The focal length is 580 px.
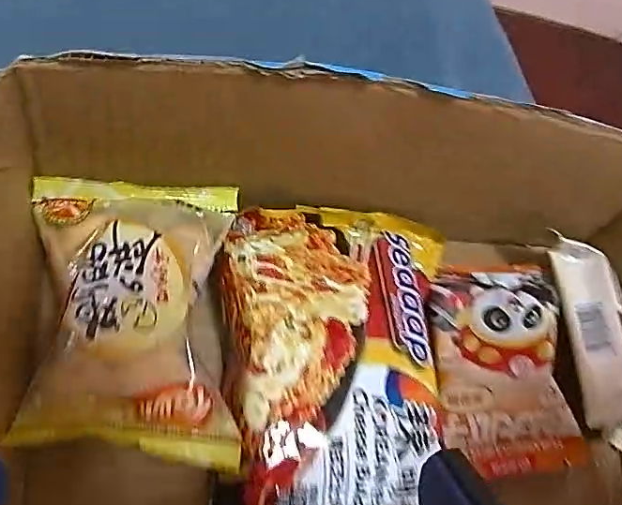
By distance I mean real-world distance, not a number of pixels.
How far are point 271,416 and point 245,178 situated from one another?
10.0 cm

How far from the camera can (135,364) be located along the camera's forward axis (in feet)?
0.652

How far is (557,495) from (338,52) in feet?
2.393

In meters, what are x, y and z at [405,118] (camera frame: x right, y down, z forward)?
(0.038, -0.053, 0.222)

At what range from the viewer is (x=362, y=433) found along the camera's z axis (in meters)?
0.218

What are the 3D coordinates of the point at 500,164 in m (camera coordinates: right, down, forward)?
(0.088, -0.041, 0.255)

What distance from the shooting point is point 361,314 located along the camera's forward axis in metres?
0.243

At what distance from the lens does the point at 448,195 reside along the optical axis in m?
0.273

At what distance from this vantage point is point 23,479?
0.646 feet

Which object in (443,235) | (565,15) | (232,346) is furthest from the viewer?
(565,15)

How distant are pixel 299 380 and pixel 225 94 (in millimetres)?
111

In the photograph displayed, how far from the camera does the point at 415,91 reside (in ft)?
0.699

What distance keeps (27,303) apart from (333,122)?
0.140 metres

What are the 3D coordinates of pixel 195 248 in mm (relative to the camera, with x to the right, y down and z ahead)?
(-46, -2, 227)

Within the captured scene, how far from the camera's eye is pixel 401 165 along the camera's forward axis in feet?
0.818

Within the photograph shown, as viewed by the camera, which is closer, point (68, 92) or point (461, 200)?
point (68, 92)

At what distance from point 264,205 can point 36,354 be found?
121 millimetres

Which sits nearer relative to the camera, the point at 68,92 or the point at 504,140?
the point at 68,92

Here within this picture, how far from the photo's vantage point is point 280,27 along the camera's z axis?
0.852m

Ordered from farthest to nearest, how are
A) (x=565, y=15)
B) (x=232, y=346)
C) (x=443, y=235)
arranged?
(x=565, y=15)
(x=443, y=235)
(x=232, y=346)

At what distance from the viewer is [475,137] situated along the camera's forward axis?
23.8 centimetres

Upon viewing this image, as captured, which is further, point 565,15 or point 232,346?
point 565,15

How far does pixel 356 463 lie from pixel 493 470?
0.080 m
